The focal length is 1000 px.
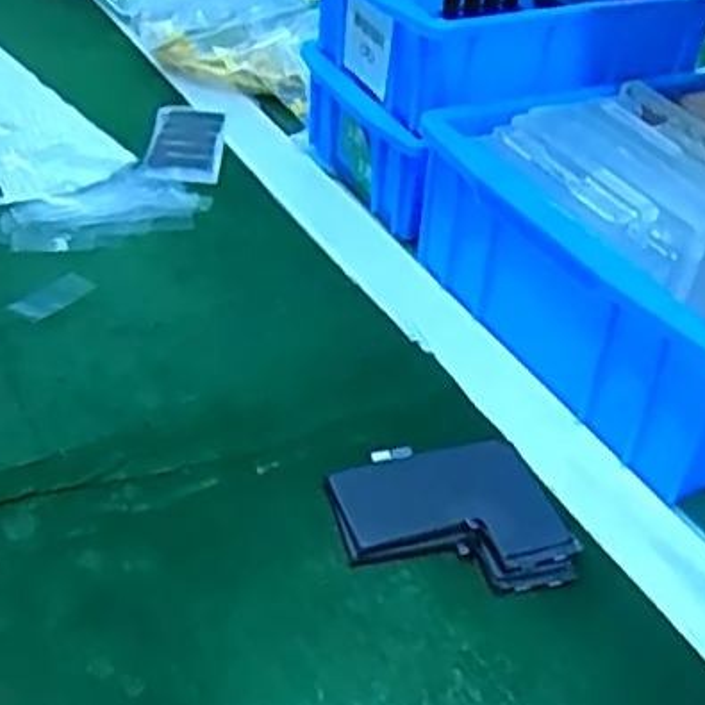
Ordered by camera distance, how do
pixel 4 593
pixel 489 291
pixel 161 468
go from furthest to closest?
pixel 489 291 → pixel 161 468 → pixel 4 593

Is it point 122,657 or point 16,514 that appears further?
point 16,514

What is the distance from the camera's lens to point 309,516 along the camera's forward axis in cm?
37.1

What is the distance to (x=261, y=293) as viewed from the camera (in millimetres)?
483

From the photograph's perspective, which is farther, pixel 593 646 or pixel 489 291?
pixel 489 291

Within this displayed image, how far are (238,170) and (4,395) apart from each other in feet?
0.77

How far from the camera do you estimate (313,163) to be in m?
0.60

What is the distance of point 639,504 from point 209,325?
204 mm

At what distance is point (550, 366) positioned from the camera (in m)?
0.44

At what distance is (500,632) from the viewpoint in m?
0.34

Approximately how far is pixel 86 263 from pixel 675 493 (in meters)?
0.29

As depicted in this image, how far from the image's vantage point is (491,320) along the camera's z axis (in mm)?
476

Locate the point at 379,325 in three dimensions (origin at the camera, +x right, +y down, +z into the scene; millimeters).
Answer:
(13, -13, 469)

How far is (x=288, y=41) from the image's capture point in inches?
24.41

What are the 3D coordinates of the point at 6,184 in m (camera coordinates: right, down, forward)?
(-0.188, -0.091, 0.546)

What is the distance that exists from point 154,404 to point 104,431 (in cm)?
2.6

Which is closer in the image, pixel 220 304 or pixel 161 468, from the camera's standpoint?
pixel 161 468

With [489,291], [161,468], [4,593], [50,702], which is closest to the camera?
[50,702]

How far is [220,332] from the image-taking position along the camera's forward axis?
0.46m

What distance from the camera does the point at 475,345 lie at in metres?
0.47

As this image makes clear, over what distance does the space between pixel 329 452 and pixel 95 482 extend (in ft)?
0.29

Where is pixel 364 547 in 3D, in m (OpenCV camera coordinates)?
(0.004, 0.068, 0.354)

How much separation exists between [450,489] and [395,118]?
8.89 inches
